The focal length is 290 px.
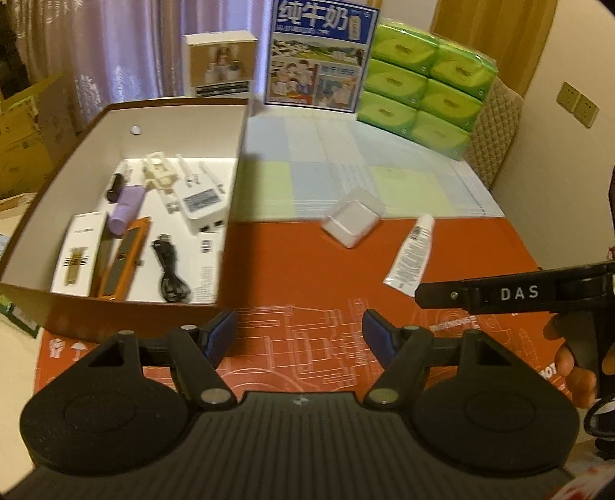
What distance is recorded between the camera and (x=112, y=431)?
0.133 feet

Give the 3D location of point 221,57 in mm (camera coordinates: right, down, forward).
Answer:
(-149, -350, 443)

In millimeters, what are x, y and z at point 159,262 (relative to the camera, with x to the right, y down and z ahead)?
(-170, 22, 315)

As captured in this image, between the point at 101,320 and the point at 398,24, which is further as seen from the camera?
the point at 398,24

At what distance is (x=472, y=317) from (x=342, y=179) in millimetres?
305

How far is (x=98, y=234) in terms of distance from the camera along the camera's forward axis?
294mm

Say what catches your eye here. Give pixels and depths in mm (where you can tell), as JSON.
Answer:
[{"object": "brown open box", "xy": [234, 152]}, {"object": "blue milk carton", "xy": [321, 58], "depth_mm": 542}, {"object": "white charger", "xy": [202, 202], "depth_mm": 359}, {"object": "clear plastic case", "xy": [352, 219]}, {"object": "small white product box", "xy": [221, 64], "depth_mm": 452}, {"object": "purple tube", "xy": [125, 210], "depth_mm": 336}]

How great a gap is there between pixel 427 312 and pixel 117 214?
427 mm

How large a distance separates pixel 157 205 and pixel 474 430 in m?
0.438

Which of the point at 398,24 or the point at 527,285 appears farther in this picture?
the point at 398,24

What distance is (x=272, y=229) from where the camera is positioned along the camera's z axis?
0.393 metres

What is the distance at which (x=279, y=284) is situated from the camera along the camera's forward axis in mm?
339

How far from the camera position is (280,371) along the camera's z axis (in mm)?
271

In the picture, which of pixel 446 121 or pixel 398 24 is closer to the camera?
pixel 398 24

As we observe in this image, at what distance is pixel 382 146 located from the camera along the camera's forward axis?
573 millimetres

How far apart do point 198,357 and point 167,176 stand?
0.373m

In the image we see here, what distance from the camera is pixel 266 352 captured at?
28.3cm

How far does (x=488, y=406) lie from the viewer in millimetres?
47
